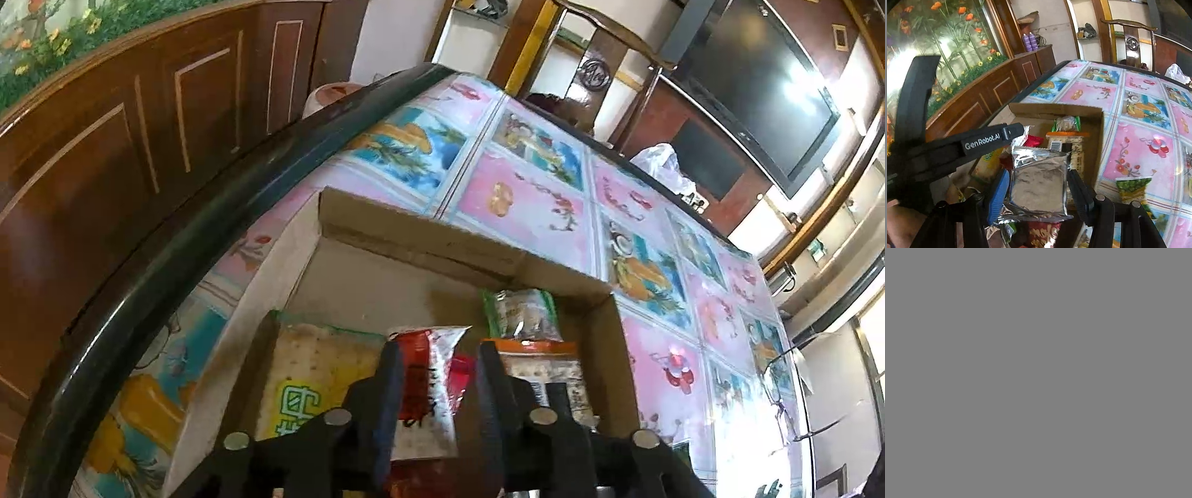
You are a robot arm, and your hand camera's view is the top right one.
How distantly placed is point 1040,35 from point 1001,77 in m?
0.835

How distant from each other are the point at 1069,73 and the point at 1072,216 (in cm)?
42.6

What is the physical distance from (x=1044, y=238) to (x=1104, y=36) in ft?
4.912

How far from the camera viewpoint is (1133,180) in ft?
0.398

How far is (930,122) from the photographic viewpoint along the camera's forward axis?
63.1 cm

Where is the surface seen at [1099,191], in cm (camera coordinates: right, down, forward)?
(7.9, 8.6, 13.8)

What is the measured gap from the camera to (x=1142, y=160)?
0.146m

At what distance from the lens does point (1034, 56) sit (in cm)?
124.9

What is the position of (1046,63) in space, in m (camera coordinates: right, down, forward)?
(0.081, -0.726, 1.427)

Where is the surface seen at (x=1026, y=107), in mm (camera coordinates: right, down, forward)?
(-28, -35, 270)

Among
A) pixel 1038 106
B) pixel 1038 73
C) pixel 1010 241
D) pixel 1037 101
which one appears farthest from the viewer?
pixel 1038 73

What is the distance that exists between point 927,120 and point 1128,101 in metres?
1.041

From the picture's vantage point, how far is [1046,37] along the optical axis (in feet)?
4.576

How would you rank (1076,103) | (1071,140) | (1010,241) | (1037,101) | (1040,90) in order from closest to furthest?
1. (1010,241)
2. (1071,140)
3. (1076,103)
4. (1037,101)
5. (1040,90)

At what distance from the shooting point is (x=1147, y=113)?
0.698ft

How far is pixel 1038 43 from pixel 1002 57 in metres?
0.548

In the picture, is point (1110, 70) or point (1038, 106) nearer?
point (1038, 106)

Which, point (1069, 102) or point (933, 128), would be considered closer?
point (1069, 102)

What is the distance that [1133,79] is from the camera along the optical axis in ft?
1.086

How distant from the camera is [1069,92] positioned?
336 millimetres

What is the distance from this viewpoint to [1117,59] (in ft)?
3.585

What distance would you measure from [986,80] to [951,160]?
107.1 cm

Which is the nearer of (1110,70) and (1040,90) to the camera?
(1040,90)
